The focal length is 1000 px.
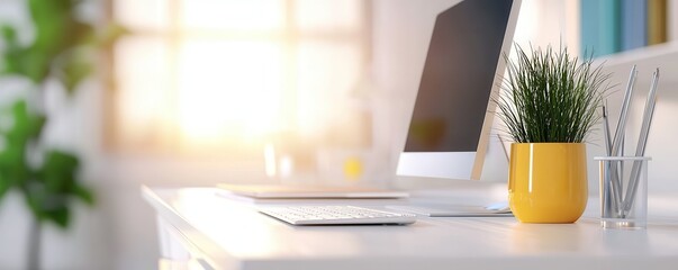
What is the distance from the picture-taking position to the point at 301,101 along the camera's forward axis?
5035 mm

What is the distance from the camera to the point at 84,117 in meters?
5.02

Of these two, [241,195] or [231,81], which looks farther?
[231,81]

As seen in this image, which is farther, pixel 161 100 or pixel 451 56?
pixel 161 100

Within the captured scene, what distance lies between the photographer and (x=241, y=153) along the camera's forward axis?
5027 mm

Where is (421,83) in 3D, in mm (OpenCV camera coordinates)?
(178, -111, 2158)

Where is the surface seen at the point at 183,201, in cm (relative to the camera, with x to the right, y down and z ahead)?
(-31, 13, 197)

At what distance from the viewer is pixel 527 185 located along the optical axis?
135 cm

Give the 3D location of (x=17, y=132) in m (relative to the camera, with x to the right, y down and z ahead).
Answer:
(-1.62, -0.01, 5.00)

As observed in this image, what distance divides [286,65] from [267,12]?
0.94 ft

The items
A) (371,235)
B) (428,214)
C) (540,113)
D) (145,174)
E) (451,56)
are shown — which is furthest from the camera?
(145,174)

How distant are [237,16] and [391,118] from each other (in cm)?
143

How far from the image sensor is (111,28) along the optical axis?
4883mm

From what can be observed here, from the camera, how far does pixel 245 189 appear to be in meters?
2.23

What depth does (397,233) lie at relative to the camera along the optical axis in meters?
1.13

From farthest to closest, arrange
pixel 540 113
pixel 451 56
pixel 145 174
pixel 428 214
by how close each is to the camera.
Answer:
1. pixel 145 174
2. pixel 451 56
3. pixel 428 214
4. pixel 540 113

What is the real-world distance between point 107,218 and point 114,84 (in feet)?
2.24

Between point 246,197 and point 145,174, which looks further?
point 145,174

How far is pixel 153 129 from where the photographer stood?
16.3ft

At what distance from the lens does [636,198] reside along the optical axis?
1.25m

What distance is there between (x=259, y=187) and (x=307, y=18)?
2660 mm

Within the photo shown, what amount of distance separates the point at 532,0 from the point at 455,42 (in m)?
0.38

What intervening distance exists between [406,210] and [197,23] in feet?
11.4
